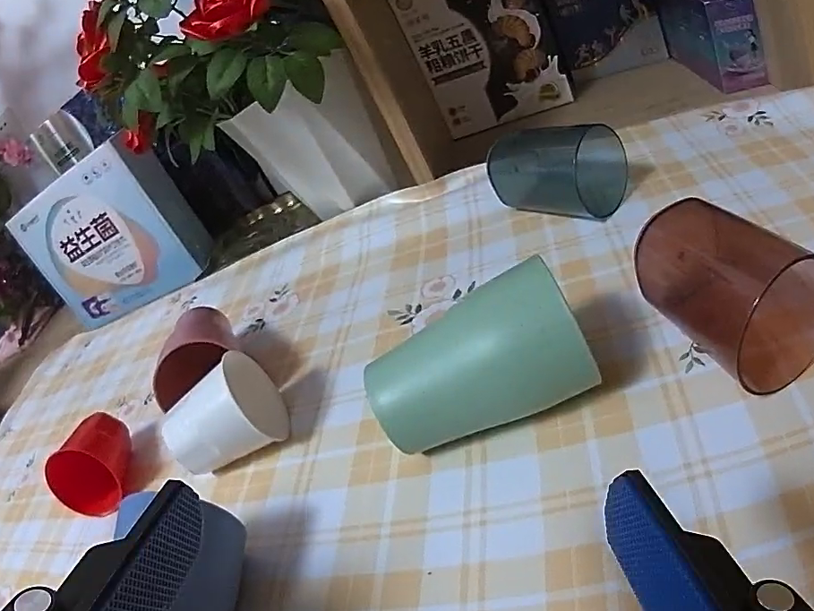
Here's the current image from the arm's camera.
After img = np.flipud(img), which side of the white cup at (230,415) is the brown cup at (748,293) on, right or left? right
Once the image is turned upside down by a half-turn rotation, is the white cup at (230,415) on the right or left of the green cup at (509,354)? right
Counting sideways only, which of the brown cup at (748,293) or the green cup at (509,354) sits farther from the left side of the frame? the brown cup
